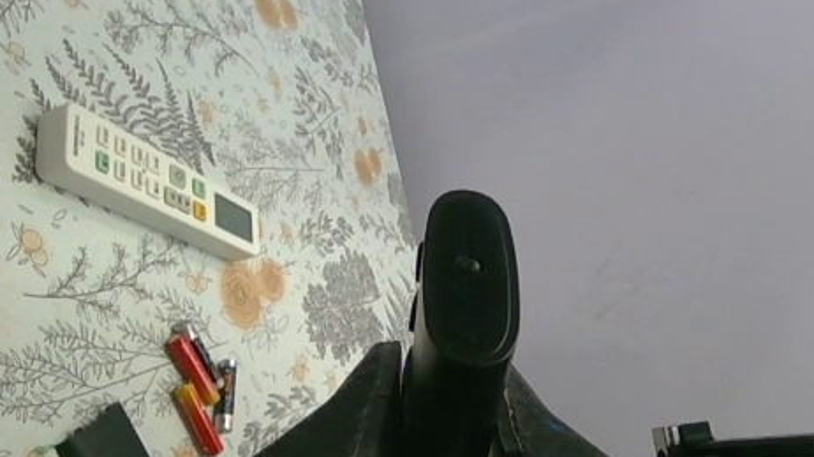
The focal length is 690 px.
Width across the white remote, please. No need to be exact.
~4 cm
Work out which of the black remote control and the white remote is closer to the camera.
The black remote control
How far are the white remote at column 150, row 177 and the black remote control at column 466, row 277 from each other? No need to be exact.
~30 cm
